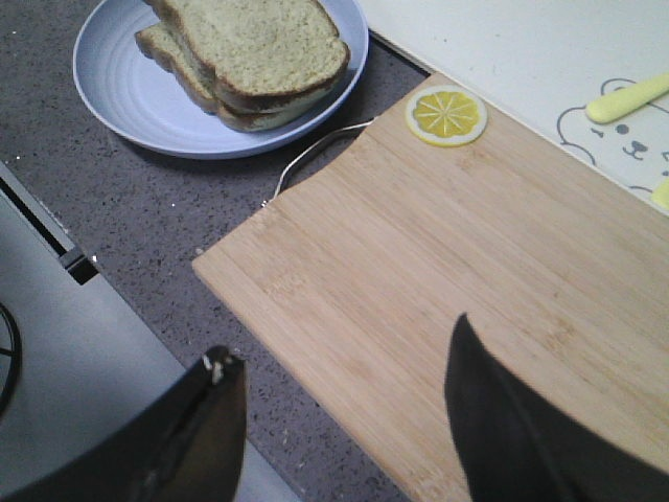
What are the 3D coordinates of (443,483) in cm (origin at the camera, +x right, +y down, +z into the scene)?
(5.5, 12.0, 25.5)

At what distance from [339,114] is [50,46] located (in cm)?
26.0

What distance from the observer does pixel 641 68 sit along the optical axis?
420mm

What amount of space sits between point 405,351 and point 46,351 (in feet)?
3.942

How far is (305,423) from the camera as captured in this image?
28.6 cm

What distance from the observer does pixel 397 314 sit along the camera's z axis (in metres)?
0.300

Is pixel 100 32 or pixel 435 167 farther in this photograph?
pixel 100 32

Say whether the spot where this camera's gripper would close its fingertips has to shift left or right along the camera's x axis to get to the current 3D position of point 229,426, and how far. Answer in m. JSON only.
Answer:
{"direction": "left", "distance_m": 0.023}

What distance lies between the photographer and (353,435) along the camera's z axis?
0.270 metres

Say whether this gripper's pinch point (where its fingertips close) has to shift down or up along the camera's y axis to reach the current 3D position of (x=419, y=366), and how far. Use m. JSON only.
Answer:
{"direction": "down", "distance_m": 0.039}

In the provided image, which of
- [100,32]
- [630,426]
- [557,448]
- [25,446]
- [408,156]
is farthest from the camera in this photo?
[25,446]

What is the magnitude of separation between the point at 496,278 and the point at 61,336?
3.999ft

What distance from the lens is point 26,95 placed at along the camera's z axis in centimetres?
41.7

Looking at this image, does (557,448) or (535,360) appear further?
(535,360)

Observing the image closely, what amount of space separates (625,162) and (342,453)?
28.2cm

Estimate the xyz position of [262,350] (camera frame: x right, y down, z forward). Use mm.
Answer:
(-41, 67, 308)

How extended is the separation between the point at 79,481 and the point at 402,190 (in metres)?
0.297

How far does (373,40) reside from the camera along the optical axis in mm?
443

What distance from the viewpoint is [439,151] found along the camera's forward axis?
0.361m

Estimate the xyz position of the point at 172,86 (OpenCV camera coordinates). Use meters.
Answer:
(-0.127, -0.123, 0.416)

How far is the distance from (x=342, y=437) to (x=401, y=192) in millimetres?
158

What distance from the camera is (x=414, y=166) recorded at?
355 millimetres

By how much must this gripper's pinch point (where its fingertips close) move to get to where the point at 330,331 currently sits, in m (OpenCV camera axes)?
(-0.003, 0.021, 0.179)

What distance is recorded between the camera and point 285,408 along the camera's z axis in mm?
290

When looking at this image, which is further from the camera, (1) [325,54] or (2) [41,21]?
(2) [41,21]

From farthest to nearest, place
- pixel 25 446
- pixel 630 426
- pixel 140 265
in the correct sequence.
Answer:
pixel 25 446, pixel 140 265, pixel 630 426

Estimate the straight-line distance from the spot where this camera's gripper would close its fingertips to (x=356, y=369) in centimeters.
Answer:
17.3
